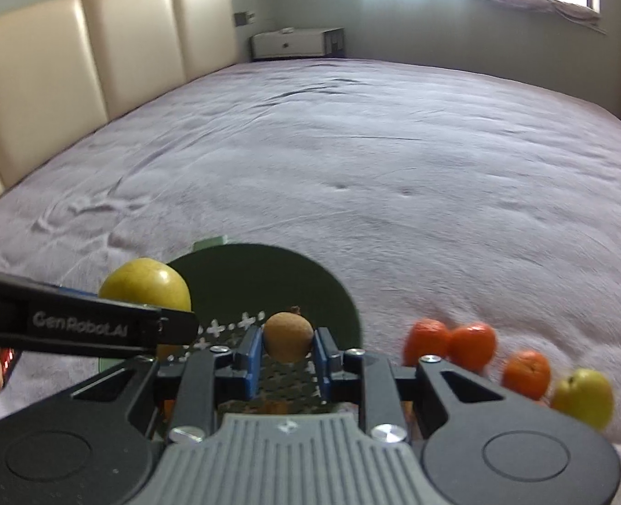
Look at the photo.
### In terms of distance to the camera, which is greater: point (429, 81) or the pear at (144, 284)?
Point (429, 81), it's more distant.

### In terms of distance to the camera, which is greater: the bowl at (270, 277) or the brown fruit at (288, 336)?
The bowl, it's more distant.

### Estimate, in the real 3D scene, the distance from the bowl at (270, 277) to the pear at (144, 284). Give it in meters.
About 0.146 meters, straight-line.

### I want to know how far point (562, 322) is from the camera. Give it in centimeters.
Somewhere near 28.9 centimeters.

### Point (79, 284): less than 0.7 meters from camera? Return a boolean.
True

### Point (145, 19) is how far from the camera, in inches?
39.0 inches.

